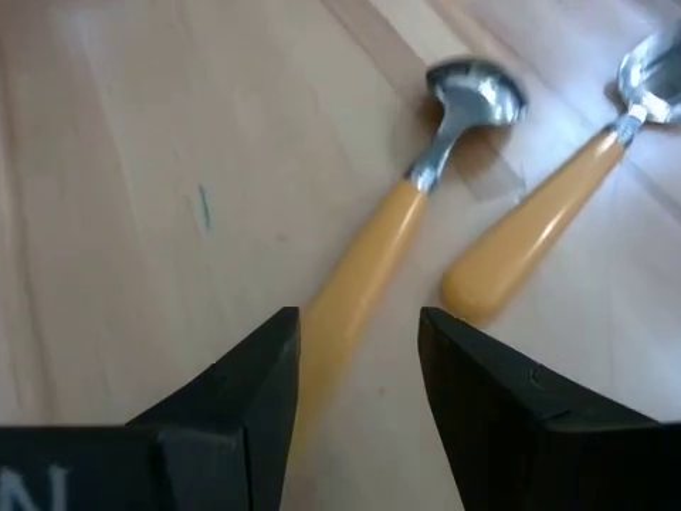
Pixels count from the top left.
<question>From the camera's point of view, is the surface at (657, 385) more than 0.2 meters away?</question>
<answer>No</answer>
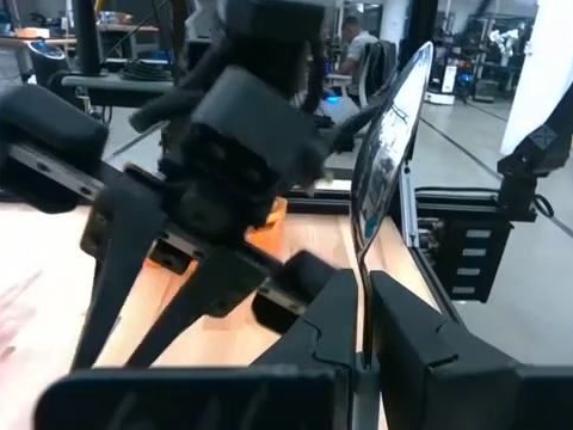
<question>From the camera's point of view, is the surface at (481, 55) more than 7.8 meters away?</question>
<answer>No</answer>
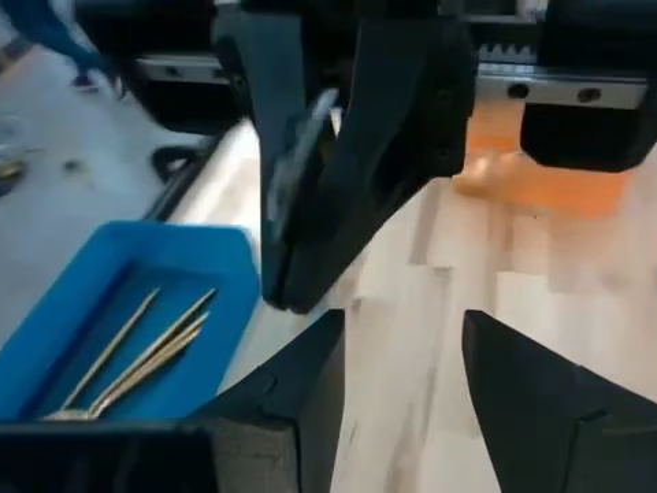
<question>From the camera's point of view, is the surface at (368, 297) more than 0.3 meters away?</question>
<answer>Yes</answer>
